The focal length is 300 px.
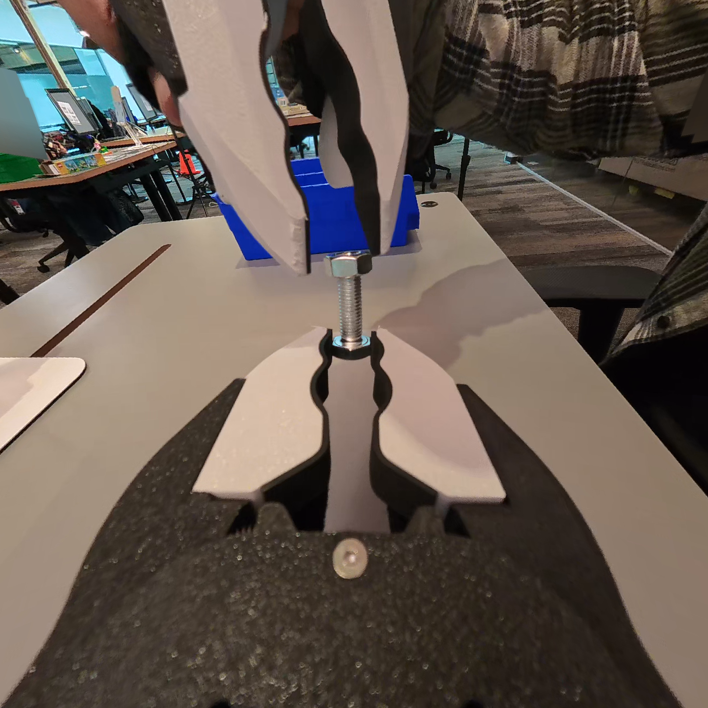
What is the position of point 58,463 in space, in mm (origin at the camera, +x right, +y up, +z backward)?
(-237, -88, -238)

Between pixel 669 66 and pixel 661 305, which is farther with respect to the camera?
pixel 661 305

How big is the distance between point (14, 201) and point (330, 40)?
11.141ft

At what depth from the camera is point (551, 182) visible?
114.38 inches

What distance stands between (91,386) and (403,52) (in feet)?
1.225

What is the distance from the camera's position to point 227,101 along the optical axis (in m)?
0.081

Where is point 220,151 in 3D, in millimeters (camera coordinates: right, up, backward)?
(-37, 57, -83)

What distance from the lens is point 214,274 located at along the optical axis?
0.470 meters

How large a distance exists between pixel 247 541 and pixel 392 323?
292 mm

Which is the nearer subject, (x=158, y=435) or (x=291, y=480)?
(x=291, y=480)

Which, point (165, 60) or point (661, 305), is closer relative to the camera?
point (165, 60)

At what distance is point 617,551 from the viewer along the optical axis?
0.525ft

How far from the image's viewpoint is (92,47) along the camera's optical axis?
4814 millimetres

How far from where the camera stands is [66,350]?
356mm

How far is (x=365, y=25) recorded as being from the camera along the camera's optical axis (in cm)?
9.7

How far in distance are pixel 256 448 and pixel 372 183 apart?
0.320 ft

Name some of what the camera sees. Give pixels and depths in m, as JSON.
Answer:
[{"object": "blue bin", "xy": [333, 226], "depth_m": 0.447}, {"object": "office chair", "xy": [597, 291], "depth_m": 0.411}, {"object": "plaid sleeve", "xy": [555, 76], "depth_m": 0.214}, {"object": "nut", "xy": [350, 343], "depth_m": 0.126}, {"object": "silver bolt", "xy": [350, 306], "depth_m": 0.118}, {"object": "white table", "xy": [153, 344], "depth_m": 0.345}]

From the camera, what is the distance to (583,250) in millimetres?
1880
